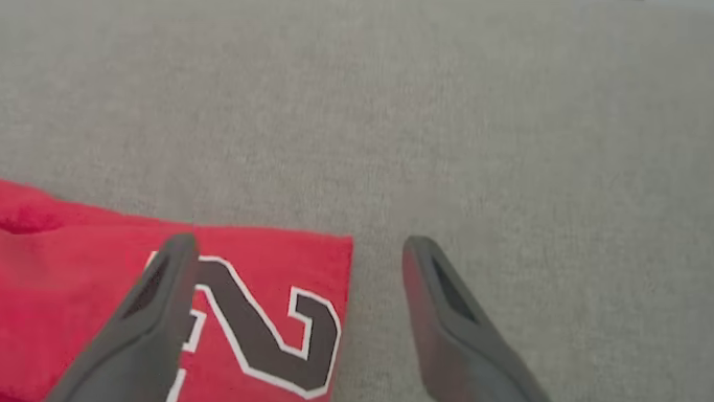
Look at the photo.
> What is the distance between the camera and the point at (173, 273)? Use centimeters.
9.1 centimeters
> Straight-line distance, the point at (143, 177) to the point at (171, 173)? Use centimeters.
1.5 centimeters
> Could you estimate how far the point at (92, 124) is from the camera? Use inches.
10.6 inches
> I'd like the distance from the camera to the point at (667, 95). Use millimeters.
319 millimeters
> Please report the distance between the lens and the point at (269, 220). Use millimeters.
245 millimeters
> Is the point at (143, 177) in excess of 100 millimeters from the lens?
yes
